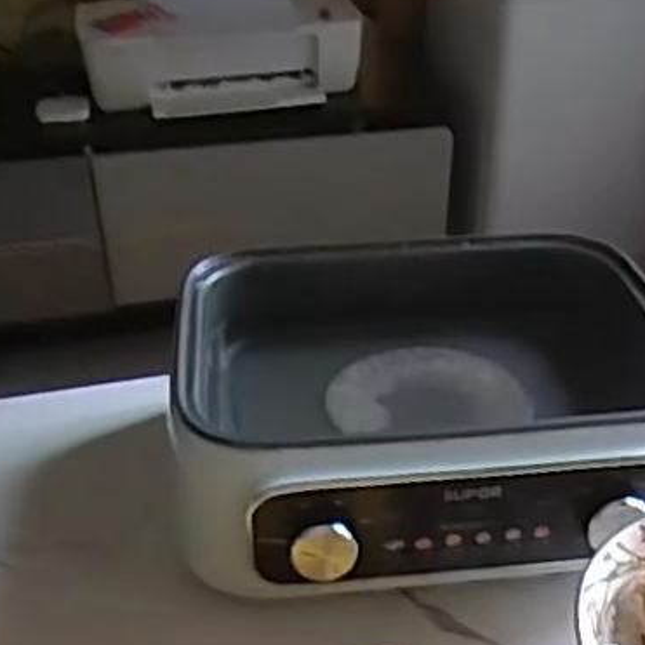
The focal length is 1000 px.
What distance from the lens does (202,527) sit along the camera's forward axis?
56.8 centimetres

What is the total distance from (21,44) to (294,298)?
111.6cm

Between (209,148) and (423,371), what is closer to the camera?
(423,371)

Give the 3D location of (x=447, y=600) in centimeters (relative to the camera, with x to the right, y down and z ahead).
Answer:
(7.6, 16.9, 59.2)

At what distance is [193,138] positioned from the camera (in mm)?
1558

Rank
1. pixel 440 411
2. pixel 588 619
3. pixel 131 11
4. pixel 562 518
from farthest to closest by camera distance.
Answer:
pixel 131 11 > pixel 440 411 > pixel 562 518 > pixel 588 619

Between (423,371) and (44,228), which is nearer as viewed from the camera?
(423,371)

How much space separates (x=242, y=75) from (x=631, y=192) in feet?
2.097

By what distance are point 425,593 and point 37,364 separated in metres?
1.223

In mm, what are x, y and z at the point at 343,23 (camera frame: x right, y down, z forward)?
(33, -447, 1553)

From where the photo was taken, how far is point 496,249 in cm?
71.8

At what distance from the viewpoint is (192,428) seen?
0.568 meters

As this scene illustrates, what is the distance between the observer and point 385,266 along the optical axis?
0.725 metres

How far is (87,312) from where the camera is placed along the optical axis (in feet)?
5.575

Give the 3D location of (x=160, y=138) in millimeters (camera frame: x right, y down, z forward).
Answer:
(-240, -273, 1544)

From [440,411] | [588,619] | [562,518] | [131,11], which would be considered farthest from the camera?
[131,11]

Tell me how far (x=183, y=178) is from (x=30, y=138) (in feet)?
0.762

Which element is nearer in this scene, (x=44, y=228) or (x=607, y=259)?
(x=607, y=259)

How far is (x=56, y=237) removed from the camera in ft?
5.386

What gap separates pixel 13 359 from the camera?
1.667m

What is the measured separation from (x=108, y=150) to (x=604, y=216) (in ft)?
2.537

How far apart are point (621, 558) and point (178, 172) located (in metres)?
1.165

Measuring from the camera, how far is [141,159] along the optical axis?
5.023 ft
